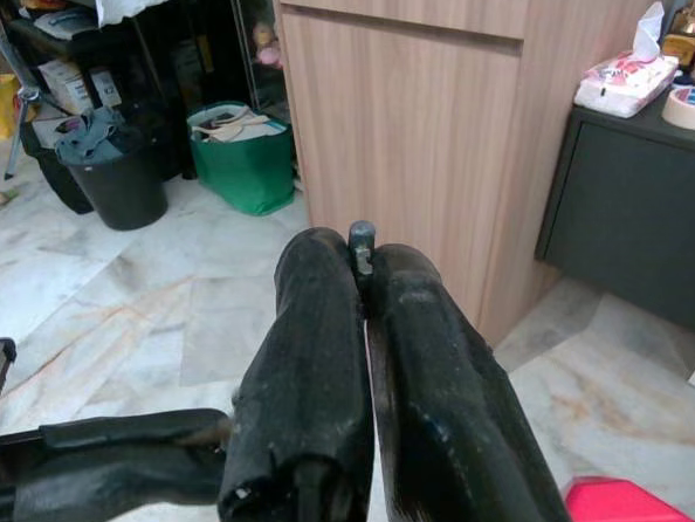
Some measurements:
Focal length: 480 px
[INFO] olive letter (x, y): No olive letter in view
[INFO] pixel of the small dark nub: (363, 237)
